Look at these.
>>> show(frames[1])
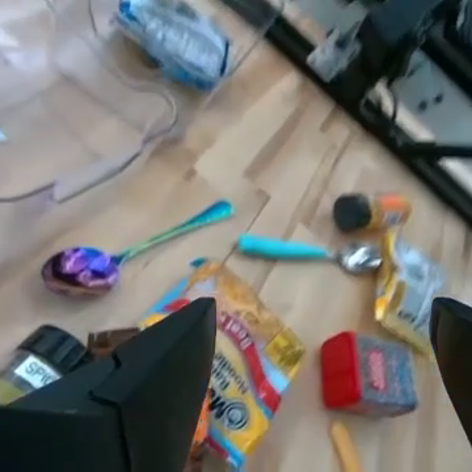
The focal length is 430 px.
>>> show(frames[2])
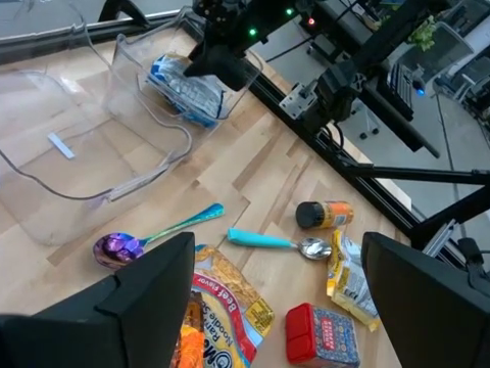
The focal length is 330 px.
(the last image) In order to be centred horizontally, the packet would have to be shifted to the left.
